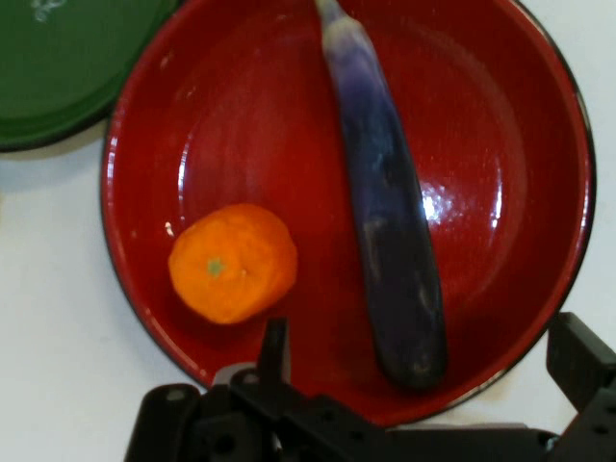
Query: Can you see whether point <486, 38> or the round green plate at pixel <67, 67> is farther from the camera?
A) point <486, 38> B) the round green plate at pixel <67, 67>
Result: B
